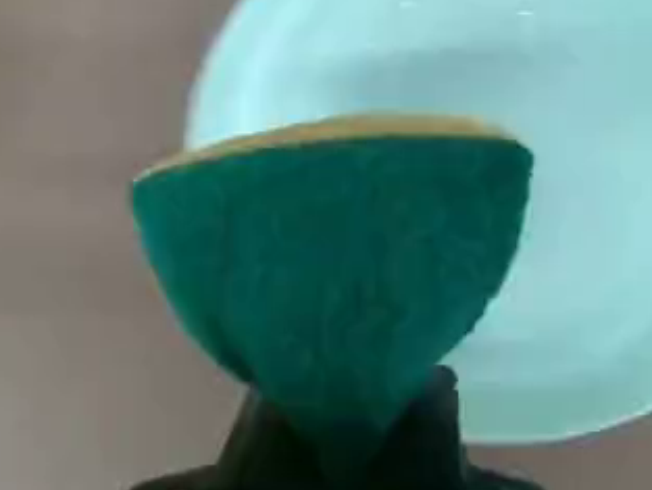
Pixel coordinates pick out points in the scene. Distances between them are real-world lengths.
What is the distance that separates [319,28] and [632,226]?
11.3 cm

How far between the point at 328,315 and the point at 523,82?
0.13m

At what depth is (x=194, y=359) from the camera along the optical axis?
0.986ft

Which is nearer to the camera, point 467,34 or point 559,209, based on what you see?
point 467,34

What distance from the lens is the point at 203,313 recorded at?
0.417 ft

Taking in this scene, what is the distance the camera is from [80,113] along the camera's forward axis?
0.26m

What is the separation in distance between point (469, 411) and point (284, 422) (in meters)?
0.16

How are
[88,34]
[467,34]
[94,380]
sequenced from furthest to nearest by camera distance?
1. [94,380]
2. [88,34]
3. [467,34]

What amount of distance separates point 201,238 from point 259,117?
0.400 ft

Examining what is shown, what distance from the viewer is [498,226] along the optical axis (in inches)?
4.81

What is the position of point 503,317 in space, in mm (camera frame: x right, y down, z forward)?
(59, 24, 266)

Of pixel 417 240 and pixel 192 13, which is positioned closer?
pixel 417 240

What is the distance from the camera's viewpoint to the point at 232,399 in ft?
1.01

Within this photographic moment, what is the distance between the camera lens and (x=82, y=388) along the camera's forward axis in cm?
31.7

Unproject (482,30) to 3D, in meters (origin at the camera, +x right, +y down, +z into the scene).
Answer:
(0.044, -0.060, 0.219)

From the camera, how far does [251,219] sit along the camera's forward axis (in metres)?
0.12

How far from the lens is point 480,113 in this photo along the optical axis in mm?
232
